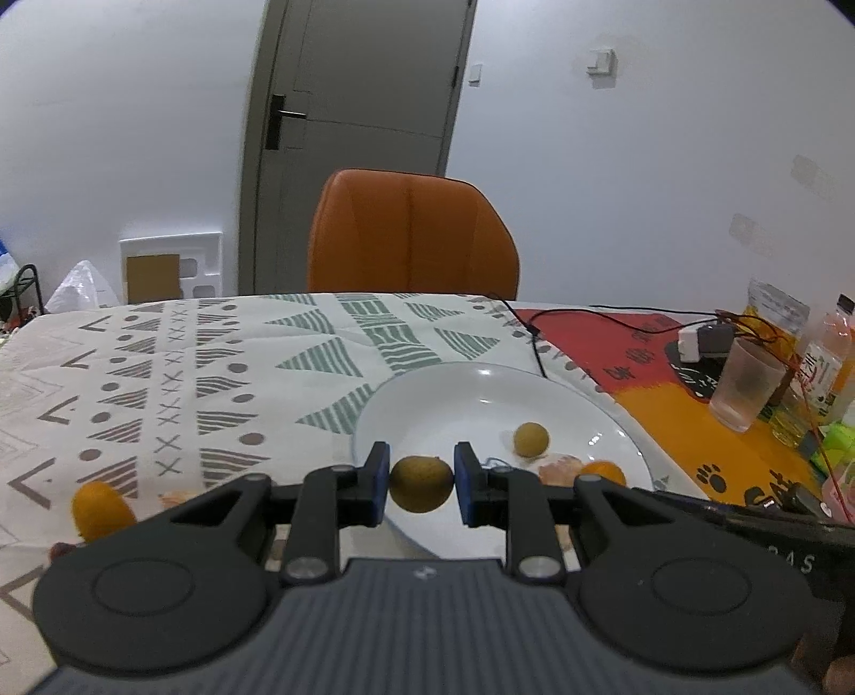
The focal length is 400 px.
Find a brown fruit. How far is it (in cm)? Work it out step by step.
Location: (421, 484)
Edges: (422, 455), (422, 513)
Size in pixels = 513 - 455 = 58 px
Physical size: about 2.0 cm
Distance = focal length * physical size / size in pixels = 400 * 2.0 / 58 = 13.8 cm
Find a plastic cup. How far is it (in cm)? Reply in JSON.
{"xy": [746, 385], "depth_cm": 36.4}
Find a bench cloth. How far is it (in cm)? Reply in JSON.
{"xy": [161, 375], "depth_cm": 29.7}
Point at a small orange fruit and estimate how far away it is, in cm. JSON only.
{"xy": [102, 509], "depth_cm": 14.3}
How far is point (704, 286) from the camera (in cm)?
70.5
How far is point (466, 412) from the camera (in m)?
0.31
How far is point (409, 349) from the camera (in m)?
0.41
